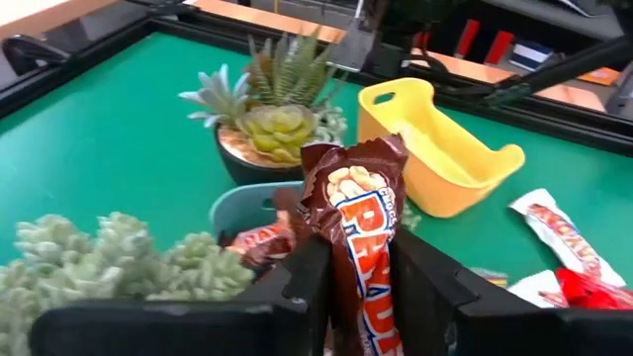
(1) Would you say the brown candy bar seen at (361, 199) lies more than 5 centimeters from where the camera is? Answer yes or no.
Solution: Yes.
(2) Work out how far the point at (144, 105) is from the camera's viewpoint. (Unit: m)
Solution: 0.368
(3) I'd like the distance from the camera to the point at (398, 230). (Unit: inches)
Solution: 3.8
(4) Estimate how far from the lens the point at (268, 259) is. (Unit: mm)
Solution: 208
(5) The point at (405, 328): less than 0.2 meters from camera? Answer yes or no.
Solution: Yes.
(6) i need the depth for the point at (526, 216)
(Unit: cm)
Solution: 31.0
